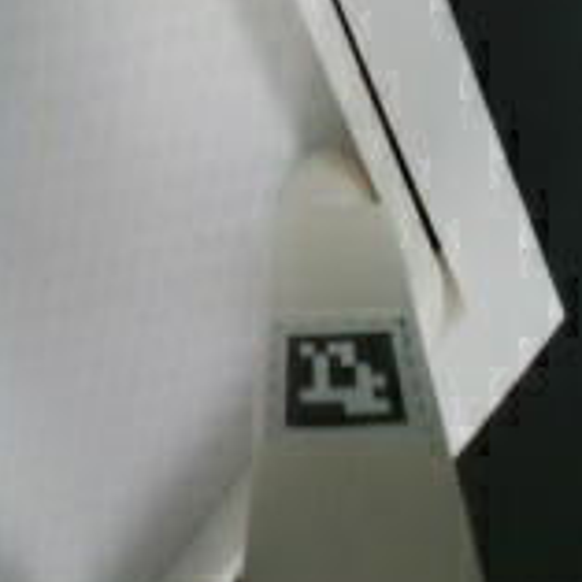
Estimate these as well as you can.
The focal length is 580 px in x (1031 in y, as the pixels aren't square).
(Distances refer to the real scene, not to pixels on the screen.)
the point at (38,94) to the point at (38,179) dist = 1.4 cm.
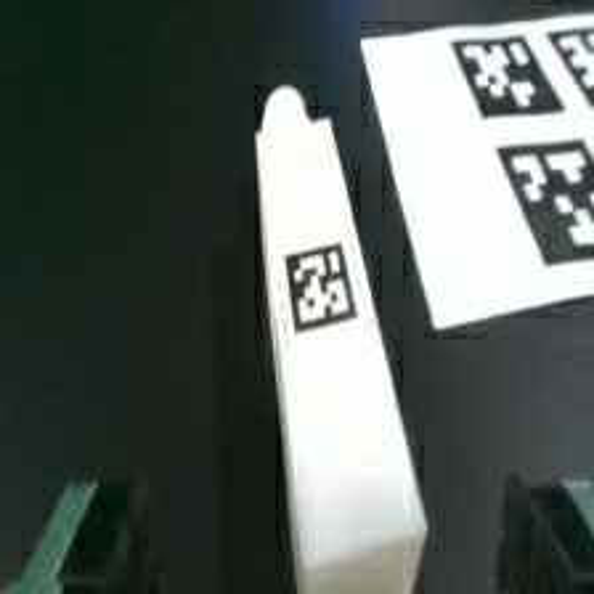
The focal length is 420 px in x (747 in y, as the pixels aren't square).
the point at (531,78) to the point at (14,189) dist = 27.3 cm.
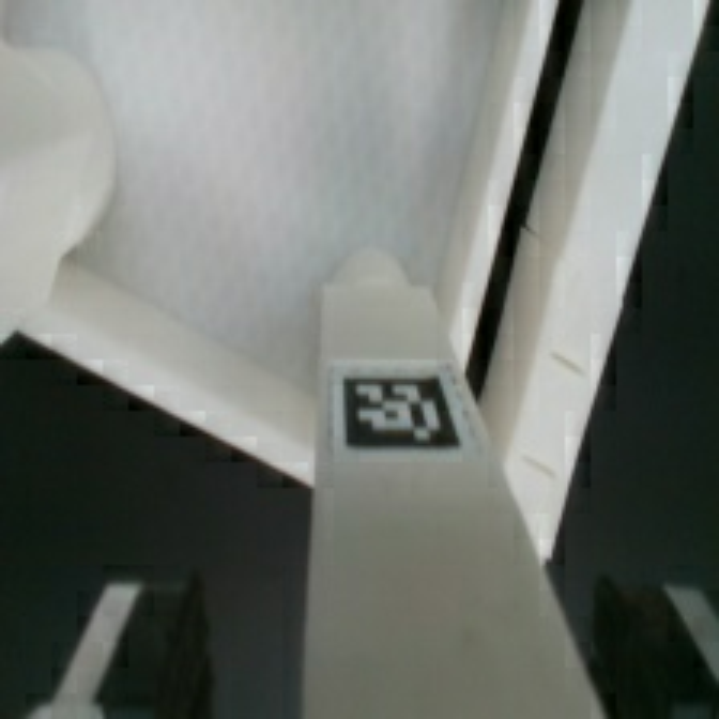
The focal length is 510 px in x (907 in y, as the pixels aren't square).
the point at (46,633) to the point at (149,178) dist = 10.9 cm.
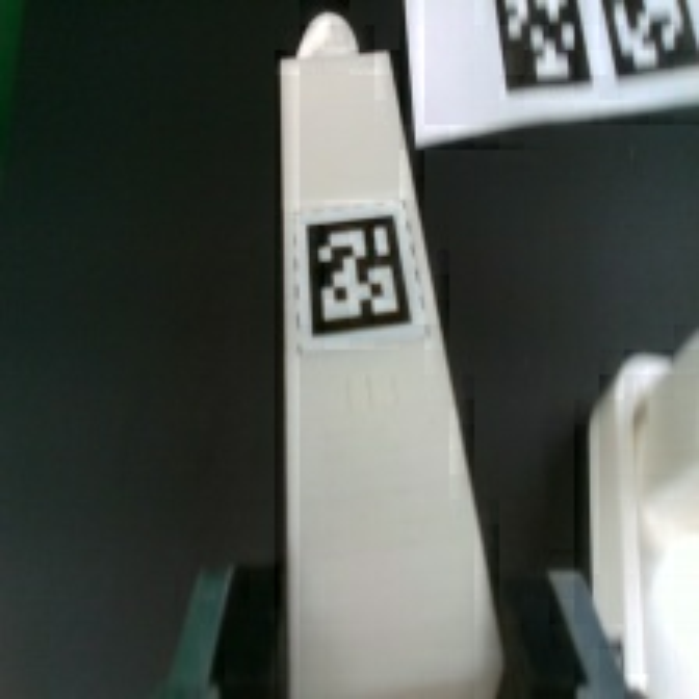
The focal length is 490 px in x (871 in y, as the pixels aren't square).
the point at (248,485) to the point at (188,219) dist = 9.2 cm.
